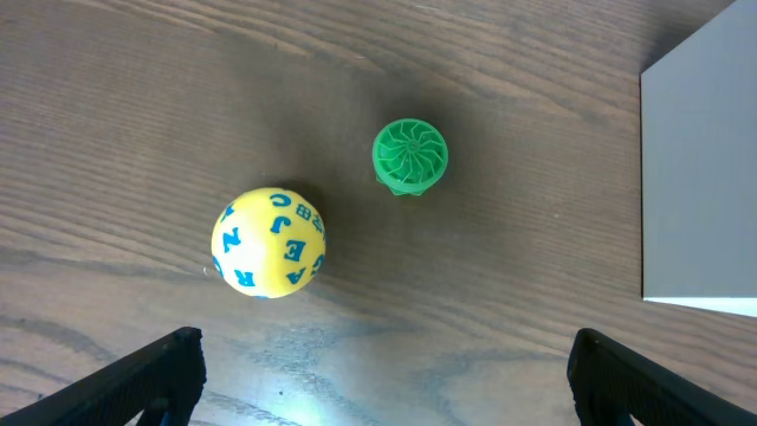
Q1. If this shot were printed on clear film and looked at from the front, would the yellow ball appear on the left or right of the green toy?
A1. Left.

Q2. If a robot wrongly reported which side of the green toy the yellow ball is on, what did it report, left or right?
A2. Right.

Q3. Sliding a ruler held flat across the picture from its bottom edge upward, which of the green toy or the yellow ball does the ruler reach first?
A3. The yellow ball.

